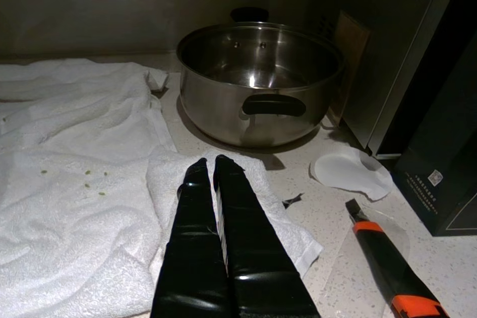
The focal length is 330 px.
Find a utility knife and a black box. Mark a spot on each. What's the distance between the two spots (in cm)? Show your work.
Utility knife: at (400, 282), depth ≈ 33.1 cm
Black box: at (462, 150), depth ≈ 36.2 cm
Offset across the image ≈ 16.4 cm
Depth offset = 36.2 - 33.1 = 3.1 cm
Straight-line distance = √(offset across the image² + depth offset²) = √(16.4² + 3.1²) = 16.7 cm
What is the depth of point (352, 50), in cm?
49.1
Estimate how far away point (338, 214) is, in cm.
41.4
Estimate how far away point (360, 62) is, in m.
0.470
